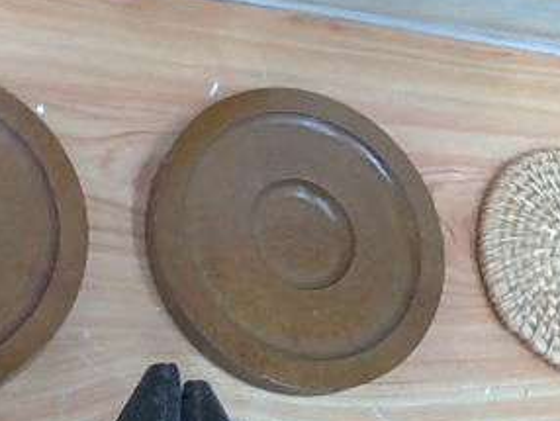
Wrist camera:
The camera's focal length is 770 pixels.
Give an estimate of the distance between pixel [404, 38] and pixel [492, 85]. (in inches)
I get 1.7 inches.
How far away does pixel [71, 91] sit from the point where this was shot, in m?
Somewhere near 0.261 metres.
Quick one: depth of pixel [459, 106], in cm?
Somewhere near 33.0 centimetres.
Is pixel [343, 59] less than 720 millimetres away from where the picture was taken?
yes
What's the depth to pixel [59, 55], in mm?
263 millimetres.
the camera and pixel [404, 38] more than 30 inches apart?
no
